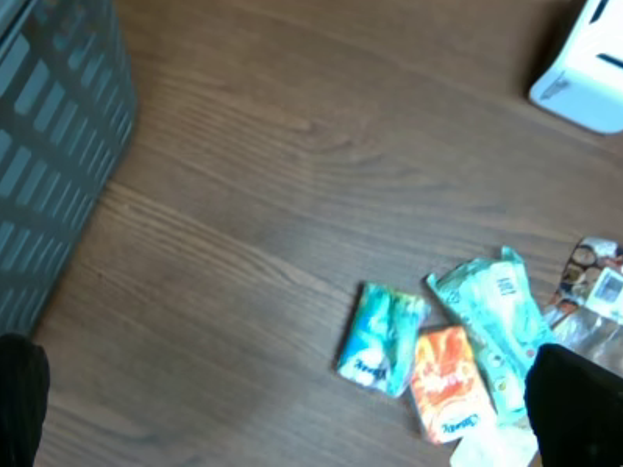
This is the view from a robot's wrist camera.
Input: Determine the physical width of the orange packet @ <445, 383>. A rough figure will do.
Output: I'd say 2 inches.
Input: Estimate how far from the lens the orange packet @ <445, 383> is. A rough figure will do.
Output: Maybe 15 inches.
Input: Need depth of the pale green packet @ <484, 292> from the camera. A rough figure will do.
Output: That's 16 inches.
Input: Give me the depth of the barcode @ <609, 289>. A rough figure will do.
Output: Estimated at 16 inches.
